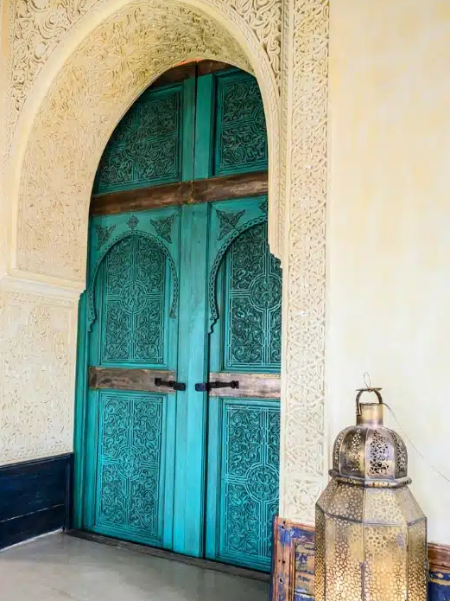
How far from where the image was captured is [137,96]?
10.8ft

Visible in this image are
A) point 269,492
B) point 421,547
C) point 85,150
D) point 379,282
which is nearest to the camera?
point 421,547

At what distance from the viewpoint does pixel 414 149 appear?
201cm

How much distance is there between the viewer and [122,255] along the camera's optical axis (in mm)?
3332

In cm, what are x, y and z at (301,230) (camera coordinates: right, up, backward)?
(28, 26, -217)

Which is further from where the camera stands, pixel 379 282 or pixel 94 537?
pixel 94 537

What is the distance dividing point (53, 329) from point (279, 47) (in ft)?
6.19

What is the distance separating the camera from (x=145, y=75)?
3.19m

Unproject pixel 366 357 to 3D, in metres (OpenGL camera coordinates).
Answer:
(0.49, -0.20, -2.03)

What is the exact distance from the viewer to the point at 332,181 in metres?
2.13

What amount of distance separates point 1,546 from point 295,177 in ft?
7.52

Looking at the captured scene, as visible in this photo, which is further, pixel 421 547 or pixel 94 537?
pixel 94 537

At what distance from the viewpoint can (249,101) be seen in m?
2.98

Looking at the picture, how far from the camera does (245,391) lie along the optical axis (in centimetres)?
284

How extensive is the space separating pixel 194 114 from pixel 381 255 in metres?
1.54

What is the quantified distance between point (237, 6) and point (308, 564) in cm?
218

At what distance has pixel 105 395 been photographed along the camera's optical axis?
3310mm

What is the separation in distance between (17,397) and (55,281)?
643mm

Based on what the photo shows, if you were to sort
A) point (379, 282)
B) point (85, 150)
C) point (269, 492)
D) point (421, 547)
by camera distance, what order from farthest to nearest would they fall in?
point (85, 150) → point (269, 492) → point (379, 282) → point (421, 547)

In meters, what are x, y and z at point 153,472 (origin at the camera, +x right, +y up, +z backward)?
(-0.38, -0.91, -3.10)

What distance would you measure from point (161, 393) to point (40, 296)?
845 millimetres

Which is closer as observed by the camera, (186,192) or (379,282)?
(379,282)

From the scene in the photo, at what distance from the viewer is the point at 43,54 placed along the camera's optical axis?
9.63ft
